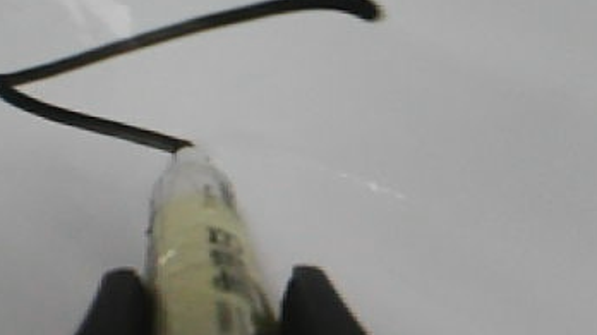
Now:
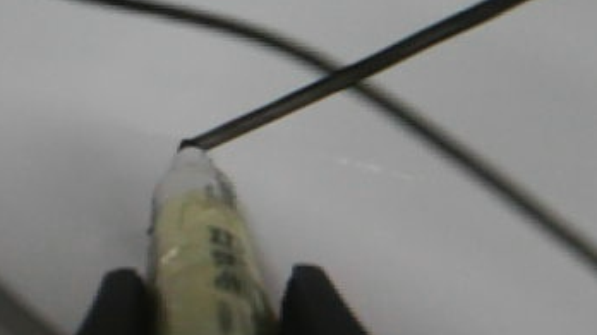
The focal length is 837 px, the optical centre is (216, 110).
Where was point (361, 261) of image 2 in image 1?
out of view
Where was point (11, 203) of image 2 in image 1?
out of view
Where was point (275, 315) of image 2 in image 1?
on the gripper
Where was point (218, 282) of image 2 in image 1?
on the gripper
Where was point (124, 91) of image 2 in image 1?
[87, 216]
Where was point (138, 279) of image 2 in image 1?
on the gripper
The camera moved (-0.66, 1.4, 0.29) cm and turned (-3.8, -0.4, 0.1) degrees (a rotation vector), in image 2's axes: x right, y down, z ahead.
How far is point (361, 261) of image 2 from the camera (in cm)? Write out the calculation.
In image 1: out of view, so can't triangulate
Depth by eye ≈ 15.5 cm
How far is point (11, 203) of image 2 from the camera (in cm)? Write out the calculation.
In image 1: out of view, so can't triangulate
Depth by eye ≈ 18.5 cm
